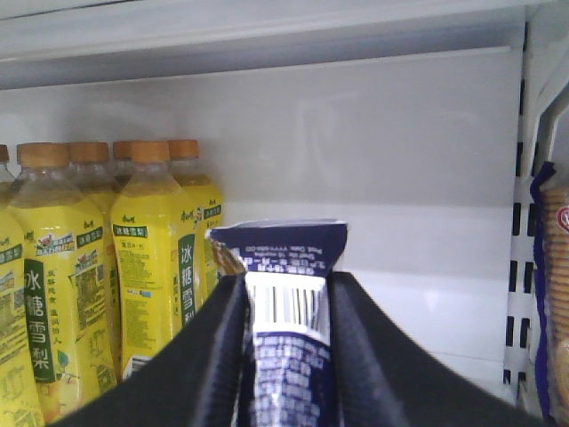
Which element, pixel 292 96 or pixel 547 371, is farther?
pixel 292 96

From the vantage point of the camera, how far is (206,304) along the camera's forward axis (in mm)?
98

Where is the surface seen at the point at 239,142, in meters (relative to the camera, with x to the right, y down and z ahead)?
(-0.043, -0.056, 0.431)

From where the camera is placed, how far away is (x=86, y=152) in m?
0.361

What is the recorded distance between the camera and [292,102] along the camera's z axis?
40.7 centimetres

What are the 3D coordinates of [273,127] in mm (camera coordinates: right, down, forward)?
(-10, -68, 417)

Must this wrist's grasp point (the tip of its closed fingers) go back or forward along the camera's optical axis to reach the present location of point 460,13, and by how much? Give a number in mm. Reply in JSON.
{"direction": "forward", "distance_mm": 117}

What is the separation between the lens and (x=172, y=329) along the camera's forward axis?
354 mm

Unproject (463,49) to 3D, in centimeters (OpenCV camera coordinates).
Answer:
(14.2, -11.9, 35.1)

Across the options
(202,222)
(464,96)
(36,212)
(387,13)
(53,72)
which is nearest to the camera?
(387,13)

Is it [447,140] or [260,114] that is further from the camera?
[260,114]

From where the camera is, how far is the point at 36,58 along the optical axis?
0.966 feet

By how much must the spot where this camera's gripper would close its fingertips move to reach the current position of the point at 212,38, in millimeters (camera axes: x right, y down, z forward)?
(-42, -126, 144)

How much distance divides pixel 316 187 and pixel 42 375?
26.2 centimetres

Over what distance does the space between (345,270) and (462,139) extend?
156 mm

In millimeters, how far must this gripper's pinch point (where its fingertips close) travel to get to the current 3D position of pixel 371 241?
294

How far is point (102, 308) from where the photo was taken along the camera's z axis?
1.124 ft

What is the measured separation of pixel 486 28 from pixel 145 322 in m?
0.338

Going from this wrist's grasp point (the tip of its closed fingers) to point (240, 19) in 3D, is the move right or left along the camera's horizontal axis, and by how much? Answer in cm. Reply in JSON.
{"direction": "left", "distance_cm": 2.3}

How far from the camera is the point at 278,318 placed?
0.316ft

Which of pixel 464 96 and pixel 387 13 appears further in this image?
pixel 464 96

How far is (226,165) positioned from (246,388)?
0.348 metres

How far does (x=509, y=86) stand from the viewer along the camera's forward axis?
345mm

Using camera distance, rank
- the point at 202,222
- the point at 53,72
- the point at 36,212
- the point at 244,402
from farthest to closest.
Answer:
the point at 53,72
the point at 202,222
the point at 36,212
the point at 244,402

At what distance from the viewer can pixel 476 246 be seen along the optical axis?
374 millimetres

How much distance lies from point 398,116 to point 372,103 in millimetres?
25
